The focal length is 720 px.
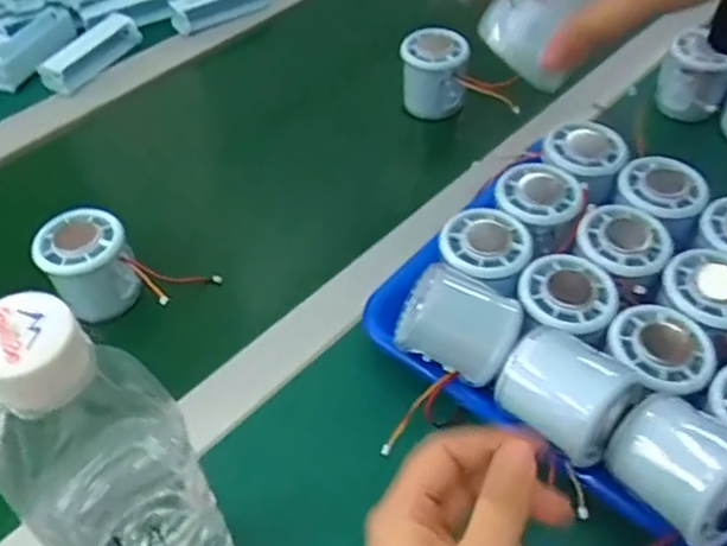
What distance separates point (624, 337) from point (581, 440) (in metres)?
0.069

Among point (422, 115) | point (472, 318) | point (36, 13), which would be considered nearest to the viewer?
point (472, 318)

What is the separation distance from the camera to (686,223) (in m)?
0.457

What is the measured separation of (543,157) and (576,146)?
25 millimetres

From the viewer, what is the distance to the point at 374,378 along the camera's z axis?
0.454 metres

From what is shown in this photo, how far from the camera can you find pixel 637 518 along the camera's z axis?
364mm

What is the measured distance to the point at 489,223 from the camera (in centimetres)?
45.6

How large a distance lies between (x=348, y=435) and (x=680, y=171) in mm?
284

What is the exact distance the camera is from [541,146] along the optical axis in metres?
0.518

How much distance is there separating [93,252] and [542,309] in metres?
0.288

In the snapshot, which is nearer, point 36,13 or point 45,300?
point 45,300

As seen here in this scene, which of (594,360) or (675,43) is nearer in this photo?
(594,360)

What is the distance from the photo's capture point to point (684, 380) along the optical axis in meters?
0.382

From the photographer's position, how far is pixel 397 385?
1.468 feet

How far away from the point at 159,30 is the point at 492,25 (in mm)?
484

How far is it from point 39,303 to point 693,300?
34.6 cm

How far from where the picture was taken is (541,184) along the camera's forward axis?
18.89 inches

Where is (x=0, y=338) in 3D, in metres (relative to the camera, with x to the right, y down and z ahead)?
(-0.105, 0.019, 0.209)

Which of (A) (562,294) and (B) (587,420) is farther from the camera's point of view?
(A) (562,294)

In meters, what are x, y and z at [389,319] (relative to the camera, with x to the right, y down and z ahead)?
(0.017, 0.030, 0.450)

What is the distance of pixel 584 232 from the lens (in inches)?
17.98

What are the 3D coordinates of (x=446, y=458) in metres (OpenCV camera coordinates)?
(0.035, 0.079, 0.303)

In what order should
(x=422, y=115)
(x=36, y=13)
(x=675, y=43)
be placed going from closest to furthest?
(x=675, y=43) → (x=422, y=115) → (x=36, y=13)
